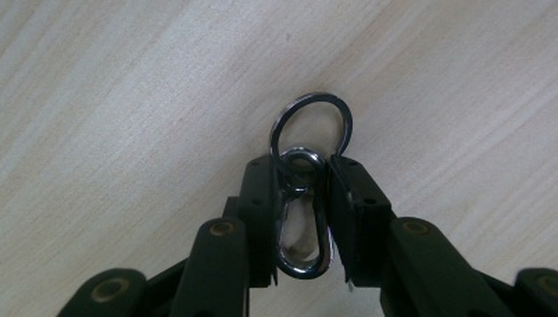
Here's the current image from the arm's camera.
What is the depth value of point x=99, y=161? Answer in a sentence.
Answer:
I'd say 0.104 metres.
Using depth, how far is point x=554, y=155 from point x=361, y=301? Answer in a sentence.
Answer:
The distance is about 0.093 metres.
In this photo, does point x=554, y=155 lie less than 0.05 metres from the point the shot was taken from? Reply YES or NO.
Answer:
NO
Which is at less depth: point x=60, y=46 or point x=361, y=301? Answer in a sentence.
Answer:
The closer one is point x=60, y=46.
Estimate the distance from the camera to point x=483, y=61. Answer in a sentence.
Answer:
The camera is 0.105 metres from point x=483, y=61.
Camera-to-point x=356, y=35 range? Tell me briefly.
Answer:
Close to 0.100 metres.
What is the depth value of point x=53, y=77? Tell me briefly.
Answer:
Roughly 0.096 metres from the viewpoint.
